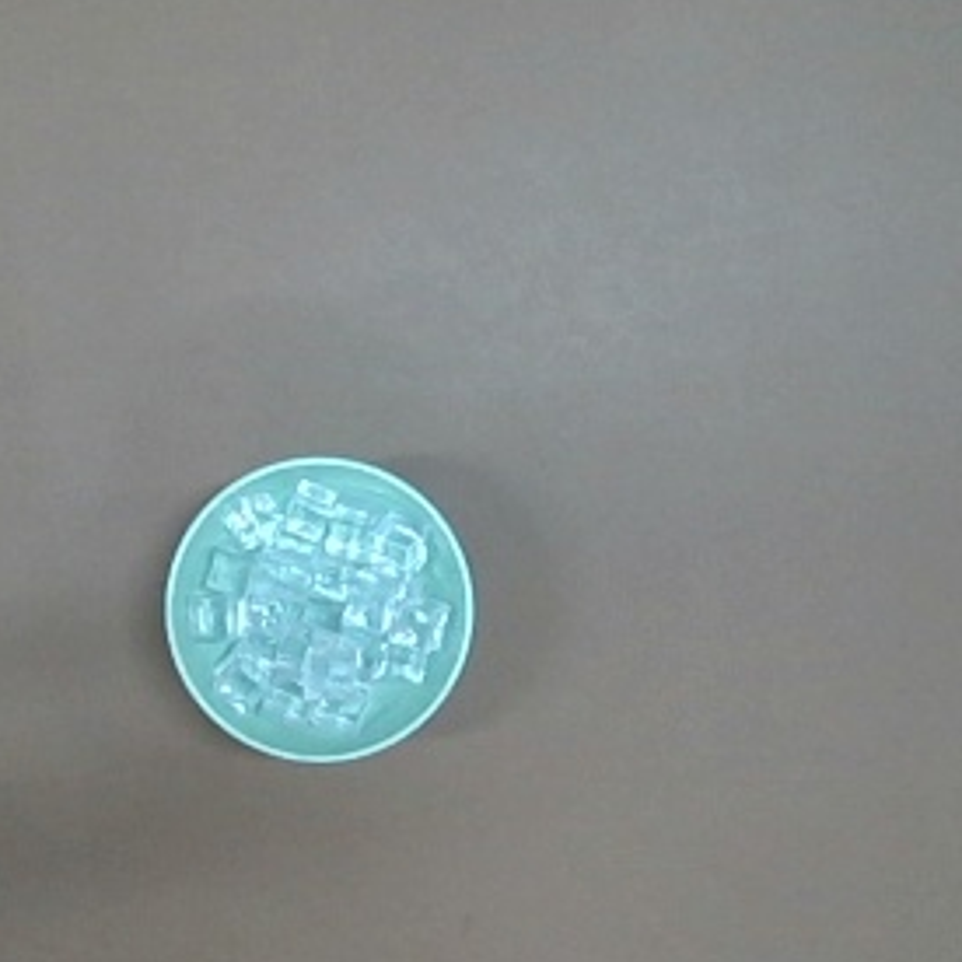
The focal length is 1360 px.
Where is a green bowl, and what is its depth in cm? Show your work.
Location: (320, 578)
Edge pixels: (166, 610), (474, 610)
Apparent size = 474 − 166 = 308 px
Real size ≈ 13.6 cm
Distance from the camera = focal length × real size / apparent size = 1360 × 13.6 / 308 = 60.1 cm
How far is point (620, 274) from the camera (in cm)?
63.3
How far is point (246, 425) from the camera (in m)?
0.638
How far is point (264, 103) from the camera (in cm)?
62.6
